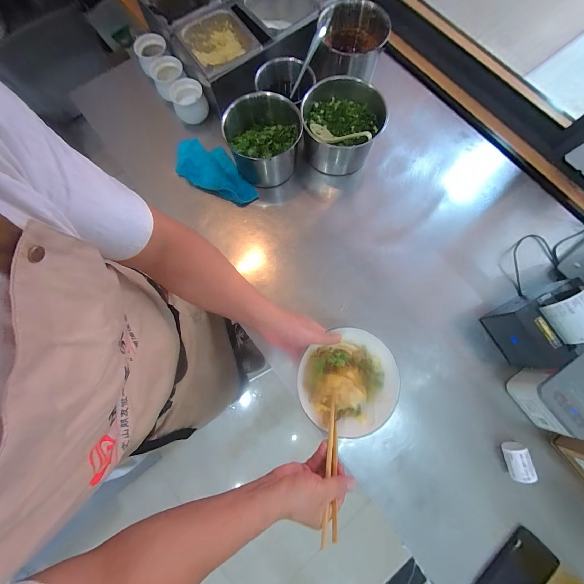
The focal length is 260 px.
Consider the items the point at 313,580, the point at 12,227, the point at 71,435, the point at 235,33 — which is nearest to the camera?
the point at 12,227

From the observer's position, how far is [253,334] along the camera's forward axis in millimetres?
1375

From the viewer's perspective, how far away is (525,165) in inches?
27.73

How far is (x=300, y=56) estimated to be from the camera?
632 millimetres

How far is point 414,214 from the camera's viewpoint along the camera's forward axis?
669 mm

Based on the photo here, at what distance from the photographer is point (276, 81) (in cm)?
67.3

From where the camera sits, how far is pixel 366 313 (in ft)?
2.032

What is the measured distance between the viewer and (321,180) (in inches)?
27.25

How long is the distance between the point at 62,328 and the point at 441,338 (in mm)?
665

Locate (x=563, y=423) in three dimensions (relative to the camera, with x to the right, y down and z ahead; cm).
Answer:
(49.5, 23.9, 48.0)

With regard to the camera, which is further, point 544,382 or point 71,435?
point 544,382

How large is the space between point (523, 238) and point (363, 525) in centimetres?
140.4

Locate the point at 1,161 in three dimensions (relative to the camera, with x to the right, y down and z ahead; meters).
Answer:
(-0.189, -0.085, 0.171)

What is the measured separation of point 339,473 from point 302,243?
1.538 feet

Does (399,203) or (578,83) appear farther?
(578,83)

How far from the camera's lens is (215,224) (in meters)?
0.654

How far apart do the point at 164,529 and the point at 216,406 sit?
359 mm

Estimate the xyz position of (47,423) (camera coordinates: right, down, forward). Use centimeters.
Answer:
(-16.9, 9.1, 18.2)

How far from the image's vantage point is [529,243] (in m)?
0.642

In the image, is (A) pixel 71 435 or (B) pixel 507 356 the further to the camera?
(B) pixel 507 356

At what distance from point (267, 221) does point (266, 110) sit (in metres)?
0.269

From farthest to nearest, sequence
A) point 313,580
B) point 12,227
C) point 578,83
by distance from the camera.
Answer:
point 313,580 > point 578,83 > point 12,227

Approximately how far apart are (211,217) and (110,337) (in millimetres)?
465
